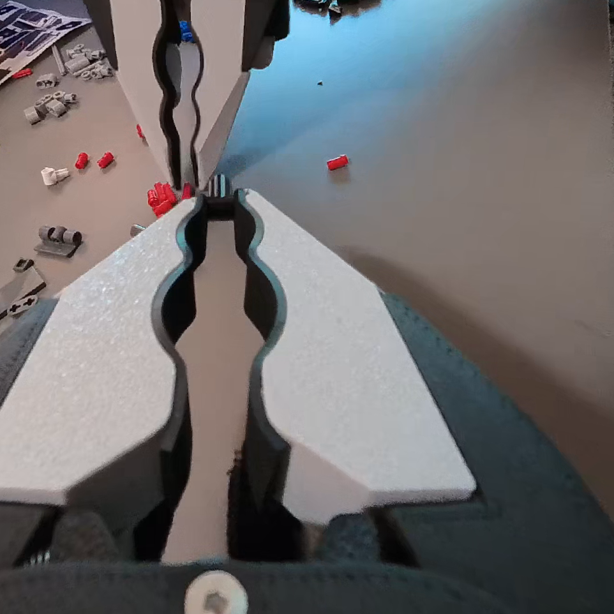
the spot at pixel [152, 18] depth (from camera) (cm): 21.3
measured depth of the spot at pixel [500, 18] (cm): 31.6
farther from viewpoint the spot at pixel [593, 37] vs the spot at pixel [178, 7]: spot at pixel [593, 37]
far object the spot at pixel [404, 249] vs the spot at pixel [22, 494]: spot at pixel [404, 249]
